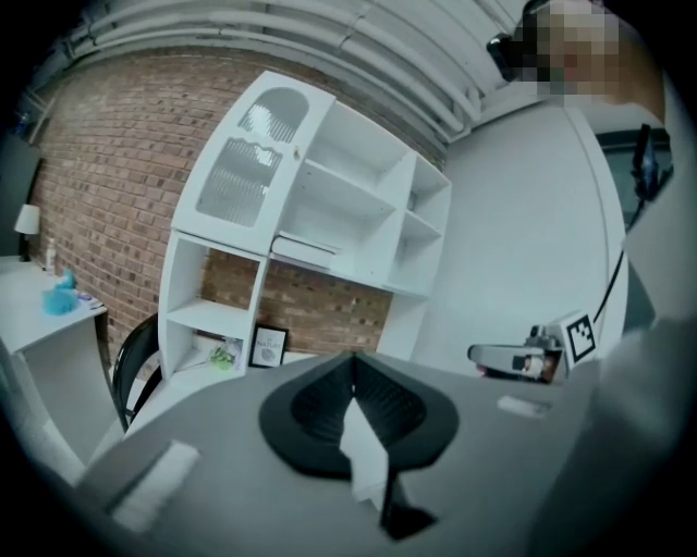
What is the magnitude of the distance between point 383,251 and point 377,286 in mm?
140

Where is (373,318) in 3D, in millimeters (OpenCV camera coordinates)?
(128, 276, 981)

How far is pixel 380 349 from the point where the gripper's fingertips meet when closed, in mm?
907

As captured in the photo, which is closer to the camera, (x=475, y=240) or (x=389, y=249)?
(x=389, y=249)

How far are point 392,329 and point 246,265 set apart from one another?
0.810 meters

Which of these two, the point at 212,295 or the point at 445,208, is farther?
the point at 445,208

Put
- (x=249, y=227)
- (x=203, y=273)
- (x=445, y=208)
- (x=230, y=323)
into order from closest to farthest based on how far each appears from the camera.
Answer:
1. (x=249, y=227)
2. (x=230, y=323)
3. (x=203, y=273)
4. (x=445, y=208)

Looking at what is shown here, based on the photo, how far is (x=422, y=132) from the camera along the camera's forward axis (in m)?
1.084

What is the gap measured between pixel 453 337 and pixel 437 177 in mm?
895

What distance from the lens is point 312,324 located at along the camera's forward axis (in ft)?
2.698

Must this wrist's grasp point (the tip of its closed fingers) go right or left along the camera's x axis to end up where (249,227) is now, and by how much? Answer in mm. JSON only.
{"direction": "left", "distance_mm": 286}

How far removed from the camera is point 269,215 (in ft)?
1.358

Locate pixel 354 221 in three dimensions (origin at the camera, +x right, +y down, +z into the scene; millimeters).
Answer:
(12, -261, 801)

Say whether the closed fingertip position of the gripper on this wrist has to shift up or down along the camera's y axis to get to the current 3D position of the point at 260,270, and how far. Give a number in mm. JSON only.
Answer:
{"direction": "up", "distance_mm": 62}

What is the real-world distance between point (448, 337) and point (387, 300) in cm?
43.8

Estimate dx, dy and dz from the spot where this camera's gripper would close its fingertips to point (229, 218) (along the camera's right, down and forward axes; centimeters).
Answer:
(-34.3, -20.4, 26.5)

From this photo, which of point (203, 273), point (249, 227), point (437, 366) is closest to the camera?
point (249, 227)

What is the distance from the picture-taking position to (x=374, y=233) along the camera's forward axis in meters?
0.727

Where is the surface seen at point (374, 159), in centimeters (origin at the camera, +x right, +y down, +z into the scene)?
(11.5, -60.1, 76.0)

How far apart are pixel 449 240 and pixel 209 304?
1398 millimetres

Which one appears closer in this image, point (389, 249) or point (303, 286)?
point (389, 249)

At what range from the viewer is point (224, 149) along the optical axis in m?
0.337

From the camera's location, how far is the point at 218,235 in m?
0.363

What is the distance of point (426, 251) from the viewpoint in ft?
2.596

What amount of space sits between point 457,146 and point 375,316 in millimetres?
1665

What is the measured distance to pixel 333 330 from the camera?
0.877m

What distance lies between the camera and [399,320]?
85.5 centimetres
